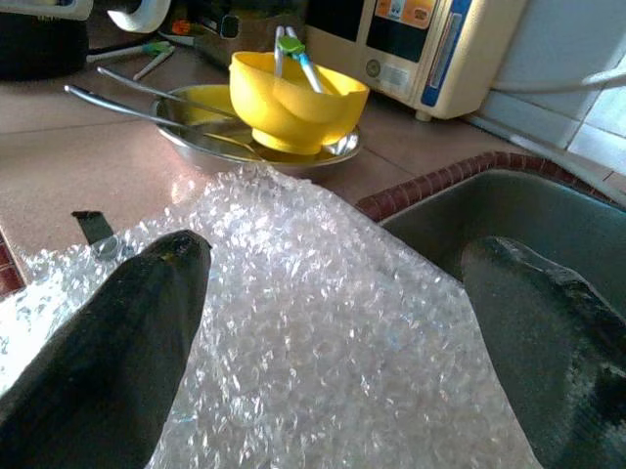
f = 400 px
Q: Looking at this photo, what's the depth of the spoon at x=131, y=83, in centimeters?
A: 30.0cm
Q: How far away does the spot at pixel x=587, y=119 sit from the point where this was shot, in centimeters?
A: 45.8cm
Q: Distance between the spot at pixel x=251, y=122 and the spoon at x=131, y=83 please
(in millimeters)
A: 102mm
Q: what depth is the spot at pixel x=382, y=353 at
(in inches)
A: 5.7in
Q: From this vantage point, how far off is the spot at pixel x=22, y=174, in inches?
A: 9.6in
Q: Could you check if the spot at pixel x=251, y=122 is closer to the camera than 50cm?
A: yep
